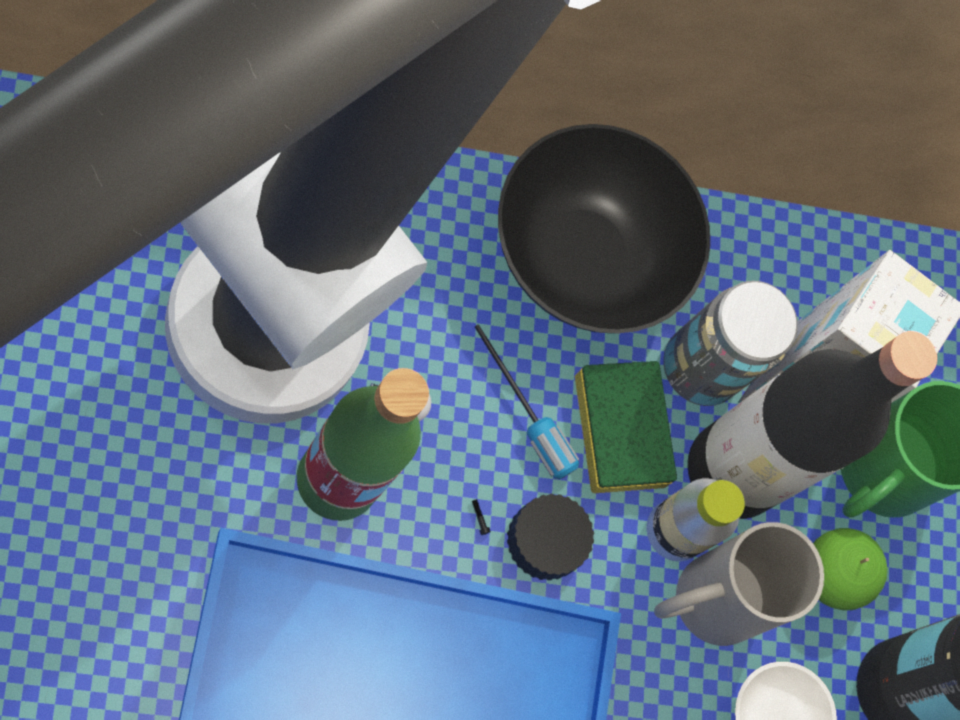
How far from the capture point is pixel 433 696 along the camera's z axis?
136.7 centimetres

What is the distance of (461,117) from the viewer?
1.025 m

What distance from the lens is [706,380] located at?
142.7 cm

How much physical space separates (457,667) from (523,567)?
8.6 cm

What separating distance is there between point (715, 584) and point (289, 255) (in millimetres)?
384

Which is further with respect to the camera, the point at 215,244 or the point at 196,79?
the point at 215,244

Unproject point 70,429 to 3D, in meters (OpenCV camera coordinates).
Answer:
(-0.282, 0.048, 1.362)

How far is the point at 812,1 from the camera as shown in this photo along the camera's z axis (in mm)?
1590

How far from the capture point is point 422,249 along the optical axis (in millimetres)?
1463

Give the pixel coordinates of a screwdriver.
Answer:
(541, 429)

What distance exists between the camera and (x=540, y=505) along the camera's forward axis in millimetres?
1403

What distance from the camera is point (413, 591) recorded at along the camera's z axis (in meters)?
1.384

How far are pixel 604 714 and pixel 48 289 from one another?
26.84 inches

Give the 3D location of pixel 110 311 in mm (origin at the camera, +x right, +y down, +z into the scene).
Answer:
(-260, -34, 1392)

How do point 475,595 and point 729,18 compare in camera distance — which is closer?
point 475,595

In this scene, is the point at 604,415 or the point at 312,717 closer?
the point at 312,717

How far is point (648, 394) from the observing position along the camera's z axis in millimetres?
1445

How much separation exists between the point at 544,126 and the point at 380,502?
57.1 cm

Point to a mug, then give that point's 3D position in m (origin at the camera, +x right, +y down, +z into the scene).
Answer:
(762, 577), at (0.206, 0.158, 1.437)
